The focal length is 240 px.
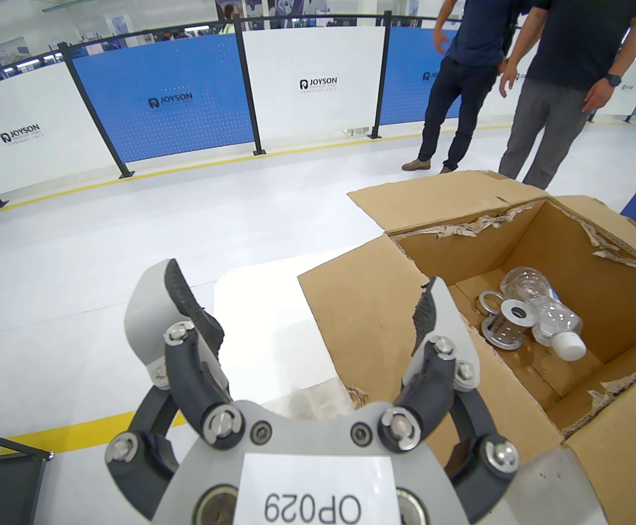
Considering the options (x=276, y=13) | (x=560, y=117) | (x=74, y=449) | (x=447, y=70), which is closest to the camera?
(x=74, y=449)

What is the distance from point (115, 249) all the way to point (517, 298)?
2078 millimetres

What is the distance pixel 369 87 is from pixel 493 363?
10.631ft

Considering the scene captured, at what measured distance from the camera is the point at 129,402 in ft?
3.102

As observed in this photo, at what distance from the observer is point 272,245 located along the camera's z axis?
60.86 inches

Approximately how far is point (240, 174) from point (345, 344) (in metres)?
2.437

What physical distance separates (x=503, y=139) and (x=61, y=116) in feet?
16.061

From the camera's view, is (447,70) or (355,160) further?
(355,160)

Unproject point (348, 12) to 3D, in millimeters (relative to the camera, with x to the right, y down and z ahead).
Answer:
(413, -2664, 2316)

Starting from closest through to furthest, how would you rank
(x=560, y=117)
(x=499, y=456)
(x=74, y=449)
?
(x=499, y=456) → (x=74, y=449) → (x=560, y=117)

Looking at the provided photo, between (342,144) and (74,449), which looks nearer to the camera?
(74,449)

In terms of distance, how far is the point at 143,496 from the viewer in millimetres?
65

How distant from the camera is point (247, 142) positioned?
2.635 meters

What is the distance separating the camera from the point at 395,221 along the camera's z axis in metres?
0.298

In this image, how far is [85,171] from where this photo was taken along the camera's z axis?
7.847 ft

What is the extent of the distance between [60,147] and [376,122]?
3.432m

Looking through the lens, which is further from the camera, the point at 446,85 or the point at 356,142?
the point at 356,142

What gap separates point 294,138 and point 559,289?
9.464 feet

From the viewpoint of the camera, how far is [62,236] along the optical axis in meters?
1.739

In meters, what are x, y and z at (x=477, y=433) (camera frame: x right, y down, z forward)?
(0.054, 0.053, 0.072)

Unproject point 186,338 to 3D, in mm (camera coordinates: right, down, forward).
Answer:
(-42, 24, 81)

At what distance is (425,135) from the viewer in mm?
2001

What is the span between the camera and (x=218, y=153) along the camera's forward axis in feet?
8.678
